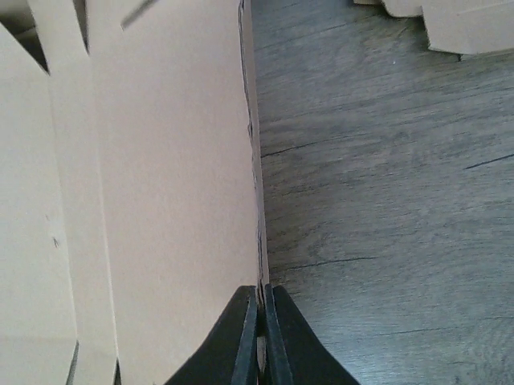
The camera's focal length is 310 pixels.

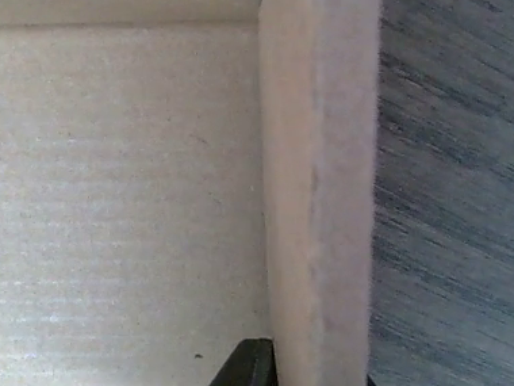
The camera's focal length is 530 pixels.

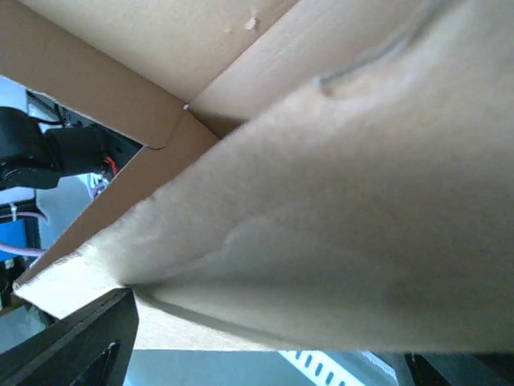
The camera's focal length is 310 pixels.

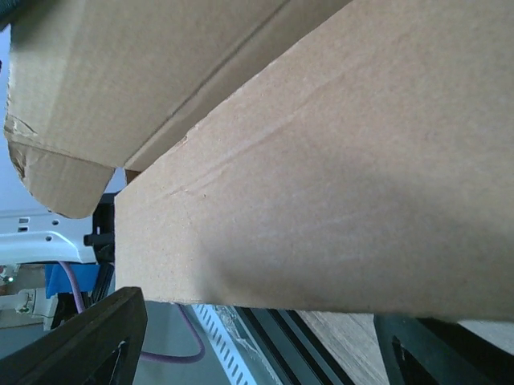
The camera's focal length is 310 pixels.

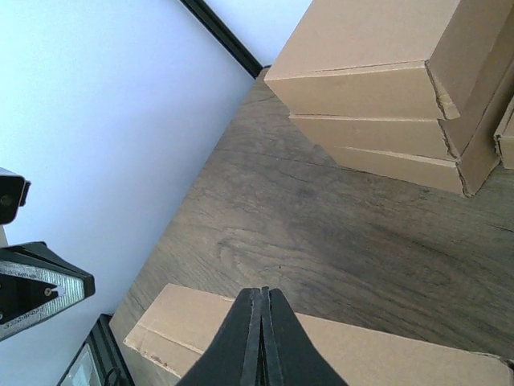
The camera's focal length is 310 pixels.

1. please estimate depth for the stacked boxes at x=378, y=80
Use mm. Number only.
250
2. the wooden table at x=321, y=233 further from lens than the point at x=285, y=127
no
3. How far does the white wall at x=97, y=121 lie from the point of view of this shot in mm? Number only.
657
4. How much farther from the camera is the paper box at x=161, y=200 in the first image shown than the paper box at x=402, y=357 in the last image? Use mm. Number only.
113
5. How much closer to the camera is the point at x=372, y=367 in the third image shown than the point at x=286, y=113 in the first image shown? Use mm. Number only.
49
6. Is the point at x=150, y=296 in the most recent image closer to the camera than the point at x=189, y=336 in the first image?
no
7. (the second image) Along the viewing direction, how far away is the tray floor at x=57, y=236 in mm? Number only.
102
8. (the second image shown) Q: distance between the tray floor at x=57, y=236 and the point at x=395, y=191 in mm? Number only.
65
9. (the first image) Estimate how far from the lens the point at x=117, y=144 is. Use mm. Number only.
273
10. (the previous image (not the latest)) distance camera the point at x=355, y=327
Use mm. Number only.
256
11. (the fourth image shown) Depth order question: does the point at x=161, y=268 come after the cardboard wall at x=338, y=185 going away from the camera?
yes
